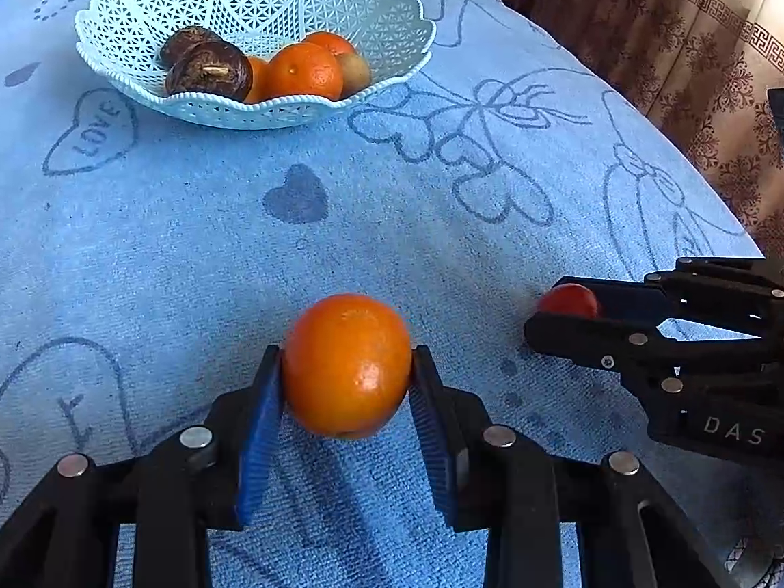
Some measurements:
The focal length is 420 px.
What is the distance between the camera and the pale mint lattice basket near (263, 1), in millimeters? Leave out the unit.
284
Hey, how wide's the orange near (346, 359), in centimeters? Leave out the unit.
3.4
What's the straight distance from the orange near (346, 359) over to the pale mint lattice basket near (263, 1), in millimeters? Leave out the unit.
296
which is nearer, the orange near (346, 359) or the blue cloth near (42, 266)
orange
